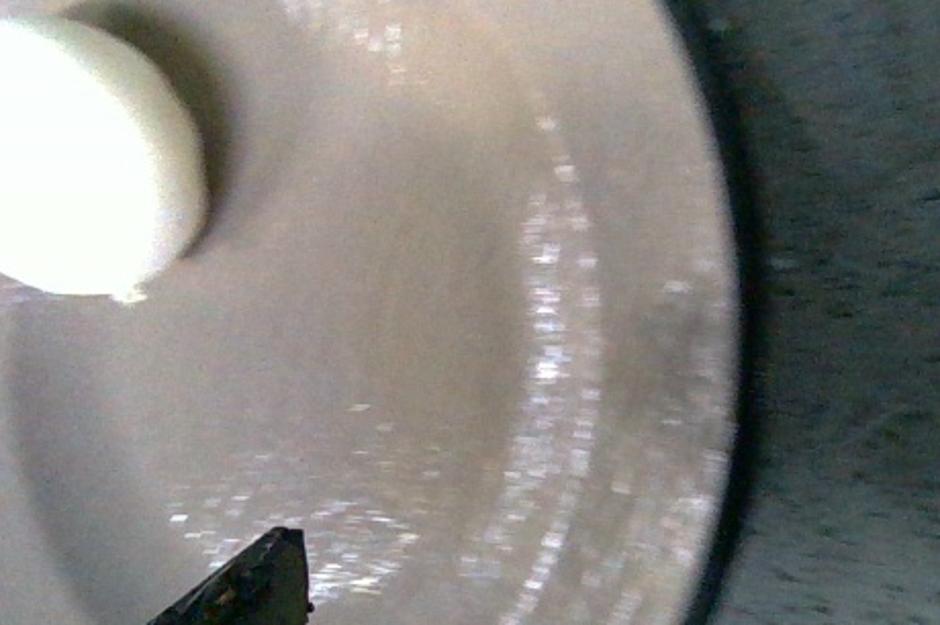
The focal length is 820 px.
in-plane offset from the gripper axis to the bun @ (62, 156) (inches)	4.4 left and 0.9 up
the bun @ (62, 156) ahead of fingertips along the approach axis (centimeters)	9.7
